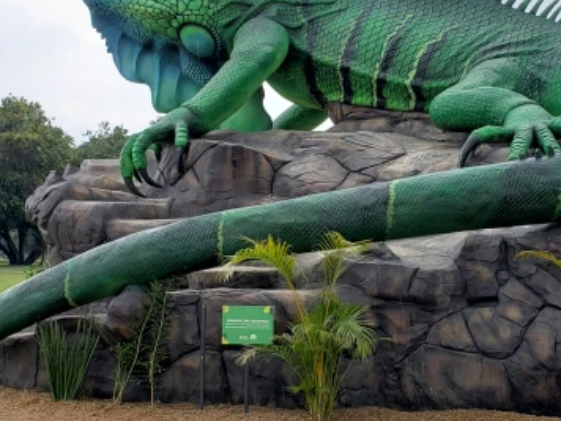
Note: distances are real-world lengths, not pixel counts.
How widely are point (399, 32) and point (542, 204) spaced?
2783 mm

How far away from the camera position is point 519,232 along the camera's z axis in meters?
7.00

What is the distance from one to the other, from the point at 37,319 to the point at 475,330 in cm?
330

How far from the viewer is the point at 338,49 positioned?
29.5 feet

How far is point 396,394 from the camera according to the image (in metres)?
6.90

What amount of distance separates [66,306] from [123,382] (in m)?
0.73

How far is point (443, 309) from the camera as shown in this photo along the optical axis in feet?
22.5

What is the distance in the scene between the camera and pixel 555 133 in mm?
7461

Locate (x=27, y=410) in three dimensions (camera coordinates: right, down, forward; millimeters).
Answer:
(-1772, 1410, 7100)

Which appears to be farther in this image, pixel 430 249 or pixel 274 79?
pixel 274 79

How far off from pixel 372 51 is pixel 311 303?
3020 millimetres

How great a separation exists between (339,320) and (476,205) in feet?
4.09

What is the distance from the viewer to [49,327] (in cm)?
754

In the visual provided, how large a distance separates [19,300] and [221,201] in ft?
5.85

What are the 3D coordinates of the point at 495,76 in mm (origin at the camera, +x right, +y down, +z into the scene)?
(1841, -1149, 8160)

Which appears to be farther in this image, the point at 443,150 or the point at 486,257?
the point at 443,150

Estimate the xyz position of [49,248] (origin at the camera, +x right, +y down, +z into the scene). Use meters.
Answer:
(-1.98, 0.32, 8.65)

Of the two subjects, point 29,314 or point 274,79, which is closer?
point 29,314

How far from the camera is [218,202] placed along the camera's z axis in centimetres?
825

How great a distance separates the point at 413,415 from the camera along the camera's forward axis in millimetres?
6672

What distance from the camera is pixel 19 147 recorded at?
36.7 m
